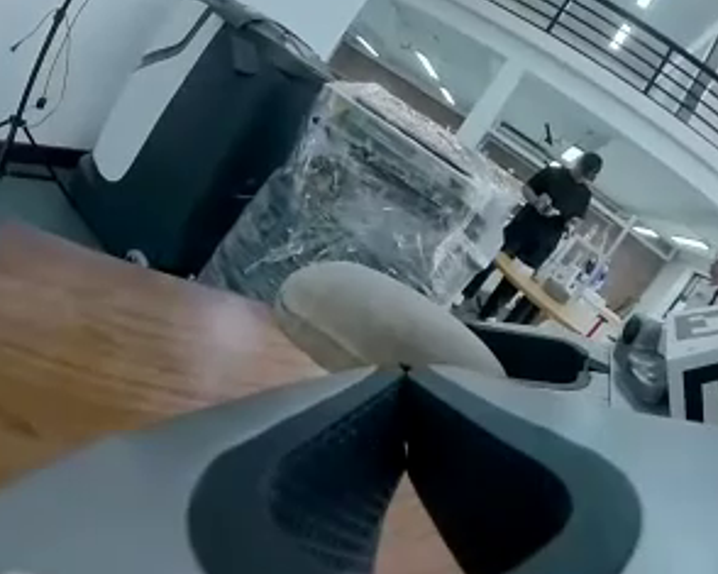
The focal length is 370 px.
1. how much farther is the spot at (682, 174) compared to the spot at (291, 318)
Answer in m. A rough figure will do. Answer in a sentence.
With the spot at (291, 318) set to zero depth, the spot at (682, 174) sits at 2.50 m.
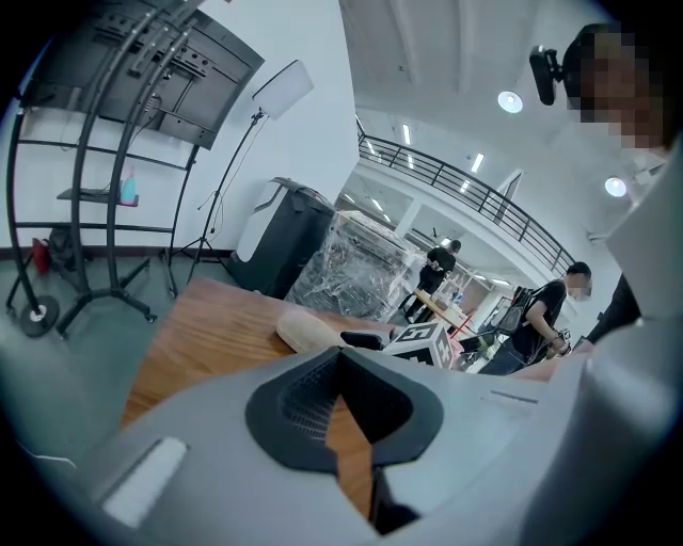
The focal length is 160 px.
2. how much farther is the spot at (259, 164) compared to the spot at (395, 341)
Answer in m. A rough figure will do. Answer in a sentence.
With the spot at (395, 341) set to zero depth, the spot at (259, 164) sits at 1.00 m.
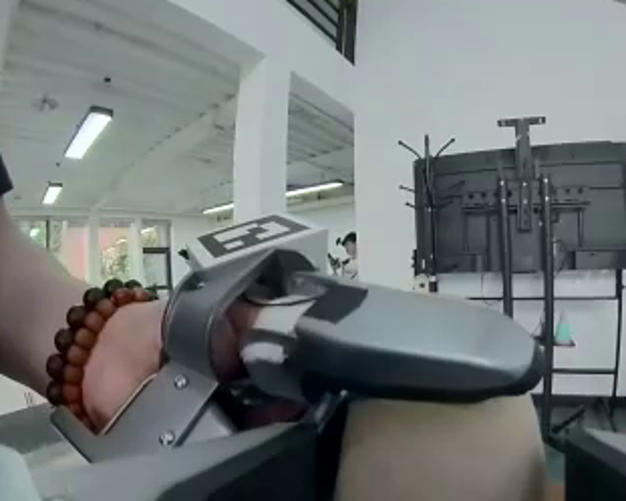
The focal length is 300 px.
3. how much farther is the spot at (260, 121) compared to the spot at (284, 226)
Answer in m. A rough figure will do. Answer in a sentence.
With the spot at (284, 226) set to zero depth, the spot at (260, 121) sits at 1.53 m.
